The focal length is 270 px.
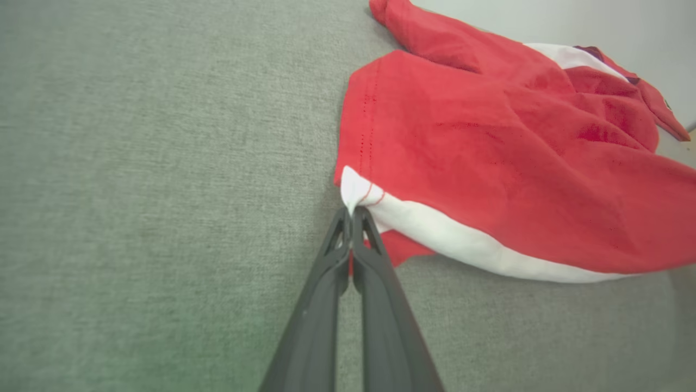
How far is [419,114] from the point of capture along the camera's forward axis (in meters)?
0.153

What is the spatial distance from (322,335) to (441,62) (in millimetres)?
212

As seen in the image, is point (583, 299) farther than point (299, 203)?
Yes

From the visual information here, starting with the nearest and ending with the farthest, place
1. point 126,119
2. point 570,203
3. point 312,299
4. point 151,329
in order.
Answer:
point 312,299 → point 151,329 → point 126,119 → point 570,203

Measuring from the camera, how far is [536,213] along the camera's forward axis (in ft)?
0.511

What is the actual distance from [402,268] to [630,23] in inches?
37.09

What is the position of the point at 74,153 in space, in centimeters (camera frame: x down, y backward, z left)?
(-2.3, -10.6, 11.6)

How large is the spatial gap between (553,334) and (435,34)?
0.218m

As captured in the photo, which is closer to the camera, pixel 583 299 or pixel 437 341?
pixel 437 341

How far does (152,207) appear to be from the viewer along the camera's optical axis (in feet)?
0.348

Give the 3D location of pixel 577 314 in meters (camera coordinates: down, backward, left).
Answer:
(0.064, -0.153, -0.138)

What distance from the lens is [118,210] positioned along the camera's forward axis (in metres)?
0.102

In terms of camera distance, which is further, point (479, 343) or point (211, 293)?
point (479, 343)

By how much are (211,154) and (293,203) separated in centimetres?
4.5

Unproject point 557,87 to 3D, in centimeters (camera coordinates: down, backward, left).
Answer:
(-11.0, -23.3, -19.1)

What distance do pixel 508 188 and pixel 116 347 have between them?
196 millimetres

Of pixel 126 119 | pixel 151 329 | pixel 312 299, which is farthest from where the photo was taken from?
pixel 126 119

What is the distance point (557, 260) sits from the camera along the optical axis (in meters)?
0.153

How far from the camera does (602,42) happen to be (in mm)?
624

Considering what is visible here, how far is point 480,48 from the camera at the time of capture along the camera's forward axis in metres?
0.225

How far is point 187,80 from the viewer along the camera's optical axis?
5.50 inches

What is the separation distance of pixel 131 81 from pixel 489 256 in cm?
20.5

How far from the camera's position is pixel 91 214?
0.098m
